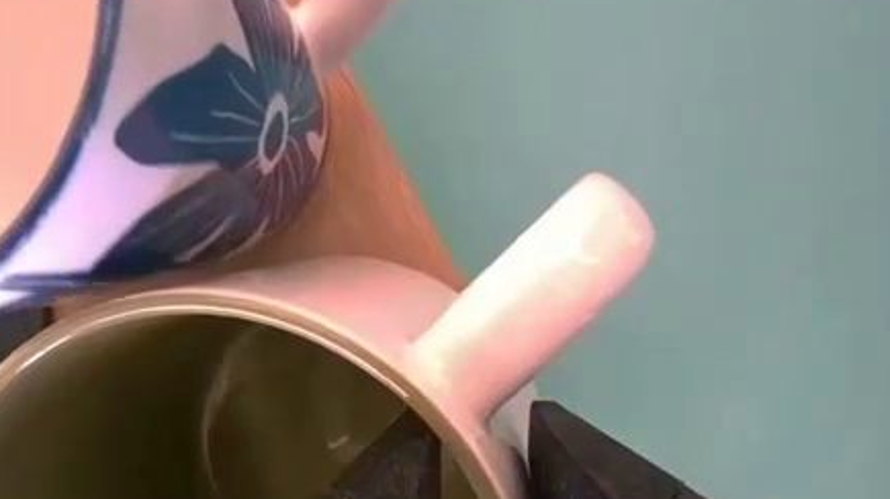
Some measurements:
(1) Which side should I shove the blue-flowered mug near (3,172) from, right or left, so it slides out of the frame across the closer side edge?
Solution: Right
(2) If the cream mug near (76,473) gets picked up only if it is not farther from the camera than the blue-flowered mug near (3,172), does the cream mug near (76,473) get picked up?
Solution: No
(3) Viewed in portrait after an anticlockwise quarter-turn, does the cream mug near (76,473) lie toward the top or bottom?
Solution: Bottom
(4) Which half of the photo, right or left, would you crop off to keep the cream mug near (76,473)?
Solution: Right
